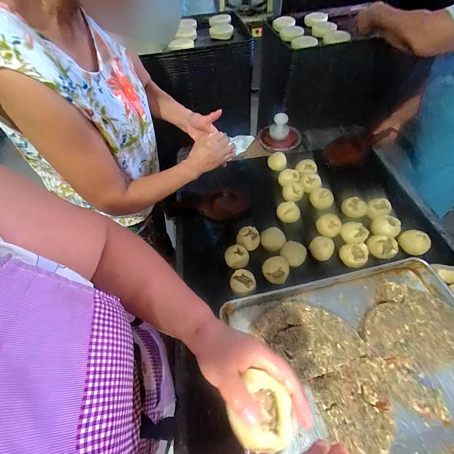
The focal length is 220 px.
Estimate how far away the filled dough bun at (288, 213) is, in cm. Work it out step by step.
Opposite edges: (276, 212), (300, 212)
Real size ≈ 8.3 cm
Size in the image = 300 − 276 = 24 px
Distance = focal length × real size ÷ size in the image = 220 × 8.3 ÷ 24 = 76.1 cm
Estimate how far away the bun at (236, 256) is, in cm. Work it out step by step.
Opposite edges: (236, 244), (236, 269)
Real size ≈ 7.7 cm
Size in the image = 269 − 244 = 25 px
Distance = focal length × real size ÷ size in the image = 220 × 7.7 ÷ 25 = 67.8 cm
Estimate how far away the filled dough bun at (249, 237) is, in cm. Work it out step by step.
Opposite edges: (249, 226), (249, 251)
Real size ≈ 8.2 cm
Size in the image = 251 − 226 = 25 px
Distance = focal length × real size ÷ size in the image = 220 × 8.2 ÷ 25 = 72.2 cm
